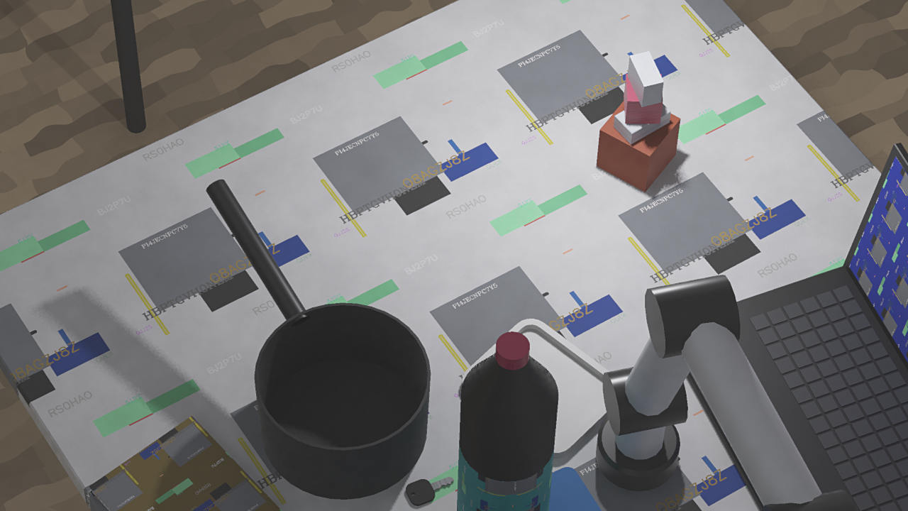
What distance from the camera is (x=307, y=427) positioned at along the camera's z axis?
2645 mm

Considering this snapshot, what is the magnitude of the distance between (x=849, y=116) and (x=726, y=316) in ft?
5.650

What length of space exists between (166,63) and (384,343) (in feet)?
4.658

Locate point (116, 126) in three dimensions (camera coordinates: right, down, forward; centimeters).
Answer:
(-49.3, -18.8, 390.5)

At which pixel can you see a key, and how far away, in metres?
(425,490), 2.606 metres

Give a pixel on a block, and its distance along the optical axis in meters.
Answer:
(645, 79), 2.725 meters

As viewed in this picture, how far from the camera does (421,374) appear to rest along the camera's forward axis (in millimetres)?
2621

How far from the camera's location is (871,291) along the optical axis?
2.720m

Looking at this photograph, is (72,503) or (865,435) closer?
(865,435)

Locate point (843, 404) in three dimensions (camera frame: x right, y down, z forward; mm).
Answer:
(388, 149, 2661)

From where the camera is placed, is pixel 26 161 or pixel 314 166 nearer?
pixel 314 166

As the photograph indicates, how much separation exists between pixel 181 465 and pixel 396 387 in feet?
0.757

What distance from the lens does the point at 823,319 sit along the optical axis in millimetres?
2722

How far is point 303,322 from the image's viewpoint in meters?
2.626

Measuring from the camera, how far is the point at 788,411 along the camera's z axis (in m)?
2.656

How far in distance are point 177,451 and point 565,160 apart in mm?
541

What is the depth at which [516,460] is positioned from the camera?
2.408 m

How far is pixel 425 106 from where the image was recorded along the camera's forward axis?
2893 millimetres

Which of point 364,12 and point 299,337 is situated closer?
point 299,337
